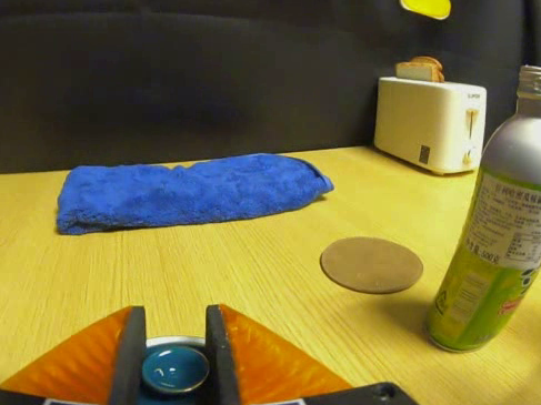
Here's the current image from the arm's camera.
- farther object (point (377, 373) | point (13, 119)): Point (13, 119).
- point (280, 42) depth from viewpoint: 19.6 in.
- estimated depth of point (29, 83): 14.8 in.
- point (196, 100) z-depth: 19.6 in.
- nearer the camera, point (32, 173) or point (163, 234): Point (163, 234).
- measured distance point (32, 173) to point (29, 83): 6.6 in.
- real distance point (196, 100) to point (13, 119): 10.9 in.
